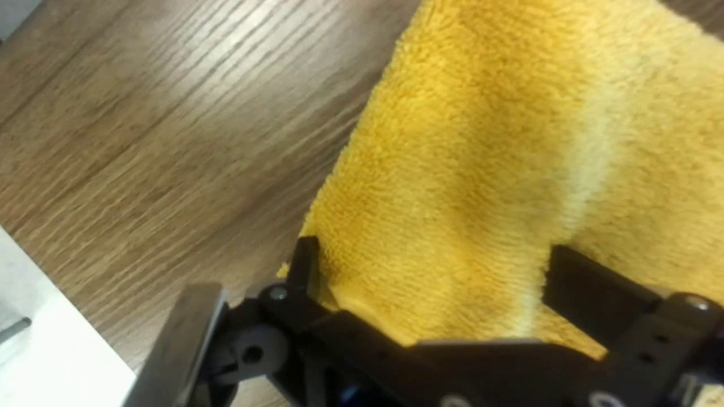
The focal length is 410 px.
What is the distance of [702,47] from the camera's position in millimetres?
128

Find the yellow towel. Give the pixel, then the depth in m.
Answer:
(480, 163), 0.143 m

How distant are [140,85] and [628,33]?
0.554ft

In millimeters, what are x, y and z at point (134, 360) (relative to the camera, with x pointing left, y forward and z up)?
(103, 188, -71)

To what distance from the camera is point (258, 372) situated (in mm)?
115

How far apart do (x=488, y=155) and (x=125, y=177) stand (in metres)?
0.140

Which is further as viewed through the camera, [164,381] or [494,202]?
[494,202]

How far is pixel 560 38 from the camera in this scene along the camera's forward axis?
13.1 centimetres

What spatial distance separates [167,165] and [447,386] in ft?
0.452

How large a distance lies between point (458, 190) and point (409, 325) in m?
0.054

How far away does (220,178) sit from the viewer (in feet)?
0.533

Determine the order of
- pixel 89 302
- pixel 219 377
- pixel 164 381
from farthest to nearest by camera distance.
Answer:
pixel 89 302
pixel 219 377
pixel 164 381

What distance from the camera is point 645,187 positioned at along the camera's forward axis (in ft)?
0.451

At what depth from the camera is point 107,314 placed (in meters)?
0.184

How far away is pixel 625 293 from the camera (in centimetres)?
11.6

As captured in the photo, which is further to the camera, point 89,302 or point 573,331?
point 89,302

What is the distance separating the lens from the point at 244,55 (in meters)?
0.150

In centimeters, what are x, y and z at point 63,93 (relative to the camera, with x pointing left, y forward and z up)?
(11.5, 16.0, 4.3)
